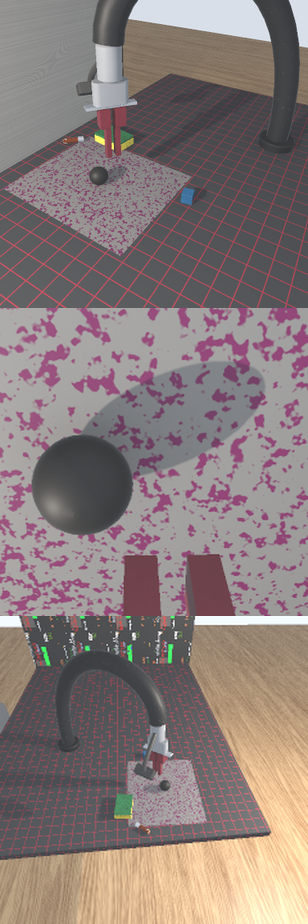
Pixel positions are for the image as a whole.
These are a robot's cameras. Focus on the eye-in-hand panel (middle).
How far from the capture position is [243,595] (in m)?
0.231

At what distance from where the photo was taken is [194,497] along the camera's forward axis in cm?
19.6

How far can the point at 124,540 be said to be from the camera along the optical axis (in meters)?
0.209

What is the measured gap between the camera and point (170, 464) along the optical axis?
187 millimetres

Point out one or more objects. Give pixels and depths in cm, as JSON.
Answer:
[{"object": "ball", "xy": [81, 484], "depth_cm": 14.8}]

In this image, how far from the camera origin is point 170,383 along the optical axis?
16.8 cm
